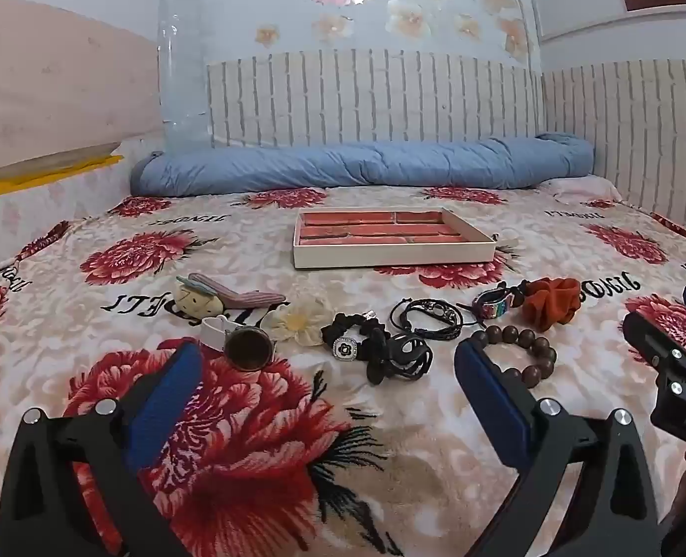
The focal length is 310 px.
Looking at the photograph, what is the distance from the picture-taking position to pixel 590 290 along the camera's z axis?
36.0 cm

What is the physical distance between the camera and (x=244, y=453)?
0.569 feet

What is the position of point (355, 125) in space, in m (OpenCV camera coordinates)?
(0.065, -0.731, 1.345)

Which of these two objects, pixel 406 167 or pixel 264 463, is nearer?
pixel 264 463

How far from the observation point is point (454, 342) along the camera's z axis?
29.5 cm

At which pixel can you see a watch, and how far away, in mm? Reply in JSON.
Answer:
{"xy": [245, 347], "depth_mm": 261}

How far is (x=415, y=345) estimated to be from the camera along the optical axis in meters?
0.251

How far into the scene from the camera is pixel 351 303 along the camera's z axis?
0.377 metres

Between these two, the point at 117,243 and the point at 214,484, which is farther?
the point at 117,243

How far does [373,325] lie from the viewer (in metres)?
0.306

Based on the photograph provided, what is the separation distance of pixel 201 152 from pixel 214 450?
3.914 ft

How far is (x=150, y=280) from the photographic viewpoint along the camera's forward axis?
421mm

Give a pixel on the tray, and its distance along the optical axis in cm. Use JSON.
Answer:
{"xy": [391, 252], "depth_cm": 45.1}

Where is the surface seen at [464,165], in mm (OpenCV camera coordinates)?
(458, -412, 1022)

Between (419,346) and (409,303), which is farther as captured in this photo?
(409,303)

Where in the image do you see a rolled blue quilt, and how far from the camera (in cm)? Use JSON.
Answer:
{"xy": [361, 164], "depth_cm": 102.2}

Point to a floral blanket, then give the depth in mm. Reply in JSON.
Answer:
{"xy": [376, 461], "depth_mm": 175}

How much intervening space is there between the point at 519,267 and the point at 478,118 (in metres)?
1.248

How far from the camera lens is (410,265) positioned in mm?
470

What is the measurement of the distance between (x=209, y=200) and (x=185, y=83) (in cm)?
81.0

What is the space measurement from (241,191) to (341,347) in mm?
908

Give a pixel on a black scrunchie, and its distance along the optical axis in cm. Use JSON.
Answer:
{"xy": [376, 343], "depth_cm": 25.7}
